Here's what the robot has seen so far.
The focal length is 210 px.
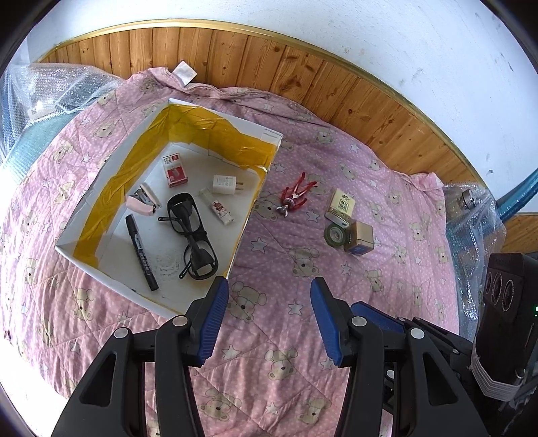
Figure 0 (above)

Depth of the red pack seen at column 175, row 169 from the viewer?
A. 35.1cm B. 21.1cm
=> A.
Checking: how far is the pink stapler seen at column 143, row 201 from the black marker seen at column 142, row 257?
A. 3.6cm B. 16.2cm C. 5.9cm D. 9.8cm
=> D.
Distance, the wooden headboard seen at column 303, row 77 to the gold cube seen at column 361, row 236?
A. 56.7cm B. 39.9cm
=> B.
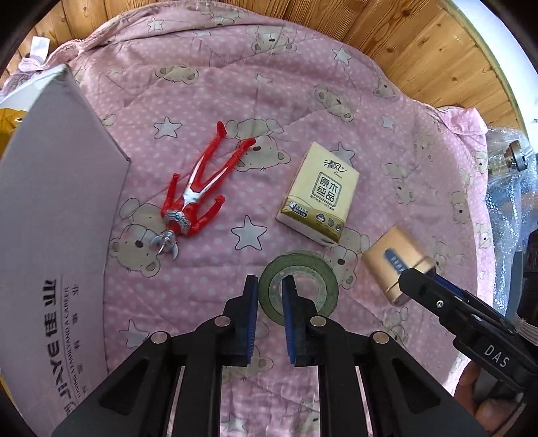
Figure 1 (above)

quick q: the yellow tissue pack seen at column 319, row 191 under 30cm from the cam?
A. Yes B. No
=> A.
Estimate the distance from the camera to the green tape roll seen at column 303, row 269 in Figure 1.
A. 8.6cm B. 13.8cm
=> B.
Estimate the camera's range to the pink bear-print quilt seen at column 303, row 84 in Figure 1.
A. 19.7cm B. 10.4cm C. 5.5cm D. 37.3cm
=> A.
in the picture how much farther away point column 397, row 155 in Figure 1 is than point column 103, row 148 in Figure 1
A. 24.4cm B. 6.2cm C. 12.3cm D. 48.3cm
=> C.
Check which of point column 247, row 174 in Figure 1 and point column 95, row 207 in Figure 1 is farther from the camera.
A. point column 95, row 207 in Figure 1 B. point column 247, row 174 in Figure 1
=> B.
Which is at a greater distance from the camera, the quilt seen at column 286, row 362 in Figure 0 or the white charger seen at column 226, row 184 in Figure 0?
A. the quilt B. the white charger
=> B.
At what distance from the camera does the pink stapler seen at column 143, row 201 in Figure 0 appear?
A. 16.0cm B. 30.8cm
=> B.
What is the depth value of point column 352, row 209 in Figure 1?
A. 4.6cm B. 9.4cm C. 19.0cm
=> C.
